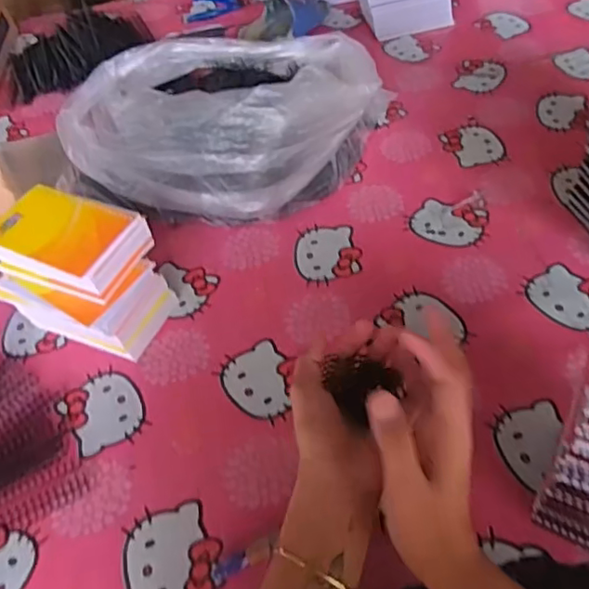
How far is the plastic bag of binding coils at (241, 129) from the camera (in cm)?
74.5
